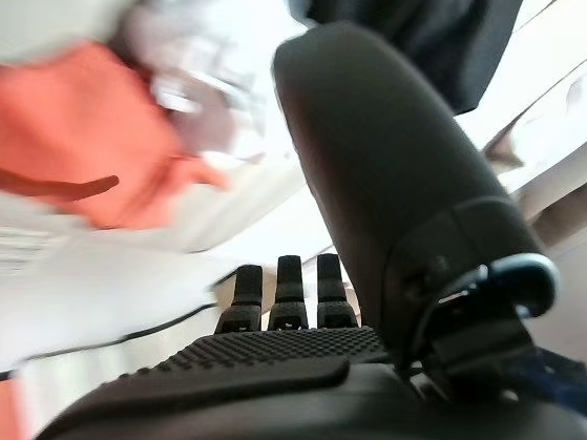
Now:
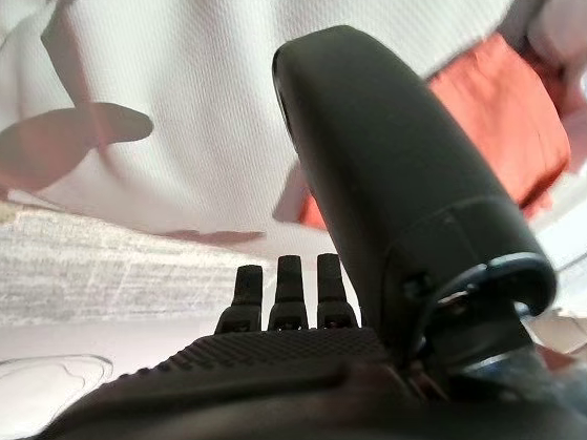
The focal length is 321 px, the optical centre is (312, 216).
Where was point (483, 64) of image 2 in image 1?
[96, 75]
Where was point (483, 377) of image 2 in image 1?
on the gripper
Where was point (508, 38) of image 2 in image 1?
[124, 60]
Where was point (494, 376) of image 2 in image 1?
on the gripper
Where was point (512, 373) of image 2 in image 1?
on the gripper
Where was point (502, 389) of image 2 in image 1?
on the gripper
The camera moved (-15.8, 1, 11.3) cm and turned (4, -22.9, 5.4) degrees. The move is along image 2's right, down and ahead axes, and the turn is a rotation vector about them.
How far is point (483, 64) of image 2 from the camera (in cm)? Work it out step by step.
In image 1: (96, 75)
Lens distortion: small
Corrected for the turn = (96, 75) rotated by (-4, 22.9, -5.4) degrees = (243, 133)
Disparity in x = 243 - 483 = -240 px
Pixels from centre = 243 - 312 = -69 px
Depth = (focal length * move right - pixels from centre * move ahead) / disparity = (321 * (-15.8) - (-69) * 11.3) / (-240) = (-5071.8 - (-779.7)) / (-240) = -4292.1 / (-240) = 17.9 cm
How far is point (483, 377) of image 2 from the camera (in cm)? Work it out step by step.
In image 1: it moves with the camera, so can't triangulate
Estimated depth ~ 4.7 cm
